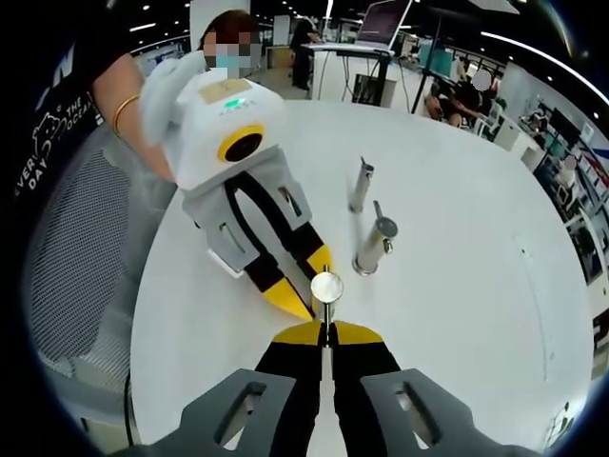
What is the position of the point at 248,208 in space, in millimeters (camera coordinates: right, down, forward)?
(-83, -30, 234)

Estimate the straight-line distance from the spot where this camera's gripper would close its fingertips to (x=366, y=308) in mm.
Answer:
64

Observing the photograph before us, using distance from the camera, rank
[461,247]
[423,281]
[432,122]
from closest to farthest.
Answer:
[423,281], [461,247], [432,122]

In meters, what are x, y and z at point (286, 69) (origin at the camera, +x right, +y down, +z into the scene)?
(-0.684, -3.625, 3.387)

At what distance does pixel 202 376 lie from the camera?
123 millimetres

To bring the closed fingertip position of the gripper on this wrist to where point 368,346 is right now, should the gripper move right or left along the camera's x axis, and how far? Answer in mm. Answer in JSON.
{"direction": "right", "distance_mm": 19}

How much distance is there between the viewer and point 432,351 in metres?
0.15

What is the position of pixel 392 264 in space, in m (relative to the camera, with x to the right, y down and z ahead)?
(0.079, 0.033, 0.203)

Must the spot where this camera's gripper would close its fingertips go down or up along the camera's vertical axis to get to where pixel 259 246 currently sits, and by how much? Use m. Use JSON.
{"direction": "up", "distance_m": 0.052}

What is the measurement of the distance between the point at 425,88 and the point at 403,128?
1.79 m

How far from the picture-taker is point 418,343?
15.4cm

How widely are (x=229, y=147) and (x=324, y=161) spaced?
0.23 metres

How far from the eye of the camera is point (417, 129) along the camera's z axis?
423 millimetres

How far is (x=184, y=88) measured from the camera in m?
0.06

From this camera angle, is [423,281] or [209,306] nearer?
[209,306]

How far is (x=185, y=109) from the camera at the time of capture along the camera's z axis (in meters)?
0.07

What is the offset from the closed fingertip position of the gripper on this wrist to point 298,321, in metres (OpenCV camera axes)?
(-0.021, 0.016, 0.039)

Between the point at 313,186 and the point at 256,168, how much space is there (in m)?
0.13

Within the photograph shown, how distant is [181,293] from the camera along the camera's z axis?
0.17 metres

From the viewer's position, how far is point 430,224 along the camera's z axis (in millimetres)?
239

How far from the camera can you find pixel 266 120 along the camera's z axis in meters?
0.09

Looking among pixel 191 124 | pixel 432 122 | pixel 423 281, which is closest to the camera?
pixel 191 124

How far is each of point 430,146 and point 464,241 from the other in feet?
0.85

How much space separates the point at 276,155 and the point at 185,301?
0.16 meters

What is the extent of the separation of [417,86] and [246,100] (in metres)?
2.19

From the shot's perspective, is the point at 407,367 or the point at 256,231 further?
the point at 256,231

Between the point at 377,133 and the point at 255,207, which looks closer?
the point at 255,207
